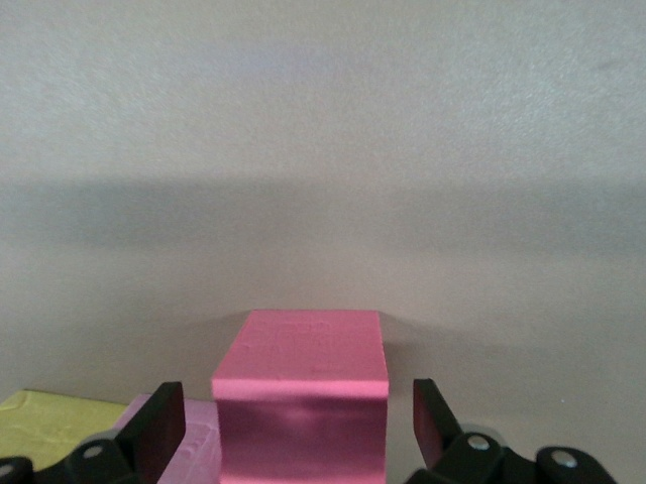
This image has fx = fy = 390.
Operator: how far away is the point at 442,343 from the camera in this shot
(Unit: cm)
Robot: The camera is 18.6 centimetres from the point at 442,343.
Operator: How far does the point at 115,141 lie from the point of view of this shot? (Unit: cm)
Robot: Around 17.3 centimetres.
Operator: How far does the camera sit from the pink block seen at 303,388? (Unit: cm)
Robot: 12.2 centimetres.
